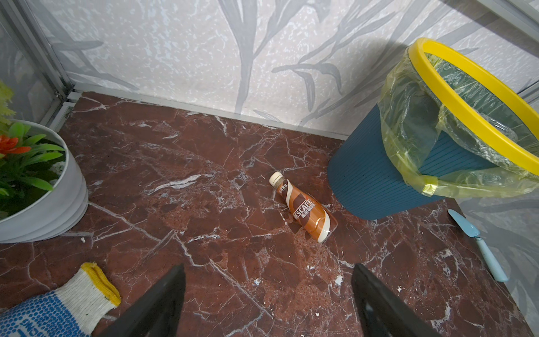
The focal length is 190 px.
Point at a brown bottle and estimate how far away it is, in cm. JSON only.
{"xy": [319, 222], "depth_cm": 36.9}
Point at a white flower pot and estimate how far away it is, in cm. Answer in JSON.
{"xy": [55, 213], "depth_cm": 23.1}
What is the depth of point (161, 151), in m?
0.40
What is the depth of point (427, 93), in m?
0.27
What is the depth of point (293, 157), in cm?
50.9
